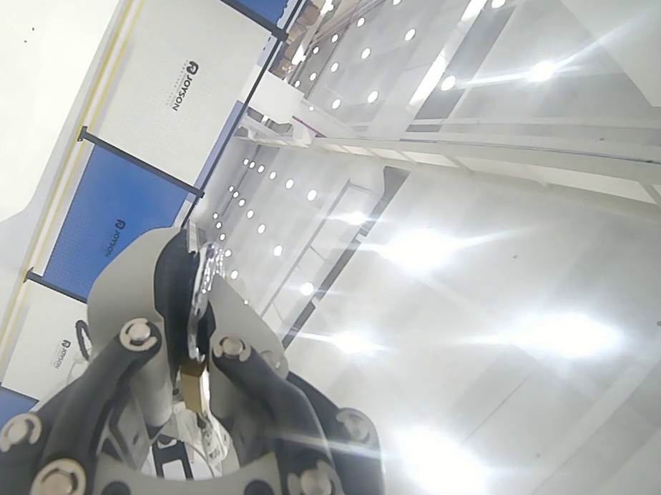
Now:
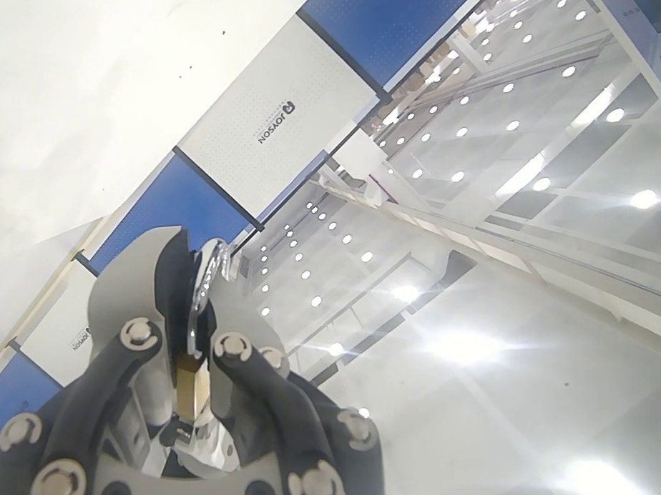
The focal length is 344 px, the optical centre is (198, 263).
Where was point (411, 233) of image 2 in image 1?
[345, 161]
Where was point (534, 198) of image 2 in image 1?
[445, 98]
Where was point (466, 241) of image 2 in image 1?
[395, 155]
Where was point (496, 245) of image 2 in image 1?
[421, 150]
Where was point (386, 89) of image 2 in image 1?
[280, 26]
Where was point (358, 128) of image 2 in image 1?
[265, 71]
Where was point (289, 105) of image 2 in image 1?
[192, 65]
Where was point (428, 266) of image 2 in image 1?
[367, 188]
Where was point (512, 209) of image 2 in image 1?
[428, 113]
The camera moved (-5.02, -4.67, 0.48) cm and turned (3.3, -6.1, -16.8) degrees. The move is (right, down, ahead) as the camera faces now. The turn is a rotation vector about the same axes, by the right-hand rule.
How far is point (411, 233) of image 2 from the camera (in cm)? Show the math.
Same point in image 1: (345, 161)
Lens distortion: small
Corrected for the turn = (345, 161) rotated by (-3.3, 6.1, 16.8) degrees = (410, 231)
Shift in y = 231 - 233 = -2 px, too small to triangulate
Depth by eye ≈ 672.6 cm
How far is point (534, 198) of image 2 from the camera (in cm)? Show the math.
Same point in image 1: (445, 98)
Lens distortion: too large to triangulate
Depth by eye ≈ 459.1 cm
